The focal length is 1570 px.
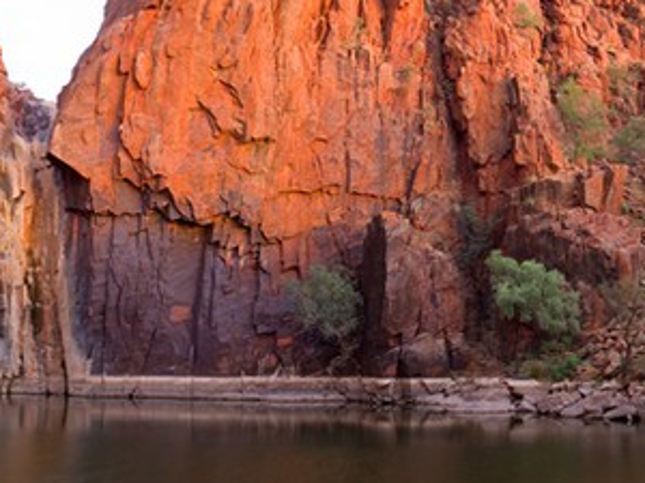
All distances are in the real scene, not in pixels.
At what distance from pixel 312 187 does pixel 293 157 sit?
1.67 meters

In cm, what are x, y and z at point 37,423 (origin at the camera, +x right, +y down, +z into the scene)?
(-779, 506, 4287)

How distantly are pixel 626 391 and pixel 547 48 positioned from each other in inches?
1225

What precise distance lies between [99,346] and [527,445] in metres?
38.2

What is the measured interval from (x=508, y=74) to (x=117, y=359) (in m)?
21.6

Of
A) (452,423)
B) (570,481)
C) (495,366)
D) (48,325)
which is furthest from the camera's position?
(48,325)

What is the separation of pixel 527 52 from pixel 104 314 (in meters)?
22.6

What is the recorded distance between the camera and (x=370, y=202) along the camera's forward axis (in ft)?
239

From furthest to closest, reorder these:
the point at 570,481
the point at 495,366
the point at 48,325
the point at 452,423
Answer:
the point at 48,325, the point at 495,366, the point at 452,423, the point at 570,481

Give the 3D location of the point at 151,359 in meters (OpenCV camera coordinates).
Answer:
(-7.47, 5.22, 69.17)

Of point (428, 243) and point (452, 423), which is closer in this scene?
point (452, 423)

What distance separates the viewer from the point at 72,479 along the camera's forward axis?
26.0m

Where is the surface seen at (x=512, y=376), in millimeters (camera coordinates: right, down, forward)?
(6467, 4696, 56611)

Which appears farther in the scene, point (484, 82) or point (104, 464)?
point (484, 82)

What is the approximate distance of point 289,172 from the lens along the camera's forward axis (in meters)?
72.7

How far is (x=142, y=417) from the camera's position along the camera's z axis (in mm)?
47950

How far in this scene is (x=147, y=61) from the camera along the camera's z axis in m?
73.1

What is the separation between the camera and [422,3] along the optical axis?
2989 inches

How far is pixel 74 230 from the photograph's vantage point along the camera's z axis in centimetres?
7397

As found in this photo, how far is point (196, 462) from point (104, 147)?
44.2 meters

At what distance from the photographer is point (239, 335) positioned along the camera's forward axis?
6952cm

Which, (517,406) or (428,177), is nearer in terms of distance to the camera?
(517,406)

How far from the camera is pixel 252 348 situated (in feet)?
227
